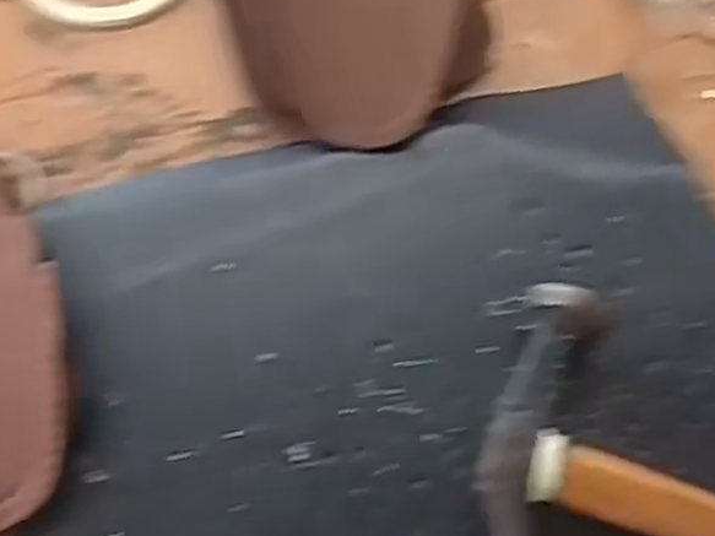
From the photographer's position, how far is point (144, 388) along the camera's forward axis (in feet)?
1.25

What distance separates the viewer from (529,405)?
35.7 centimetres

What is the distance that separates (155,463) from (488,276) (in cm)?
16.0

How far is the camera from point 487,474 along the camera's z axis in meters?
0.35

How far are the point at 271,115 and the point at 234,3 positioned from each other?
0.191ft

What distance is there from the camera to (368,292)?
0.39 m

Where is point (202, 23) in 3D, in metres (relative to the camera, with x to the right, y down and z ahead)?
(-0.078, -0.120, 0.478)

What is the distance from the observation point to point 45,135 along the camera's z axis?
0.45 metres

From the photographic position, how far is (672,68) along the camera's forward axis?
47.3 cm

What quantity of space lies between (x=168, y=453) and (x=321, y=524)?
6.9 centimetres

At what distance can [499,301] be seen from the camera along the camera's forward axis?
39.5cm

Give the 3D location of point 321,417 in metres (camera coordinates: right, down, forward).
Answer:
(-0.015, 0.063, 0.378)

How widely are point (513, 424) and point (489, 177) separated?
11.3cm

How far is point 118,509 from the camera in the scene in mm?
360

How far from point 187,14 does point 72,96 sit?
71 millimetres

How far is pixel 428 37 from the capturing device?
0.44 meters

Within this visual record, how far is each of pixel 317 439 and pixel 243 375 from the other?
41mm

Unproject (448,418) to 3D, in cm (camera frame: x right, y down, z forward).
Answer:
(3.8, 6.4, 37.7)
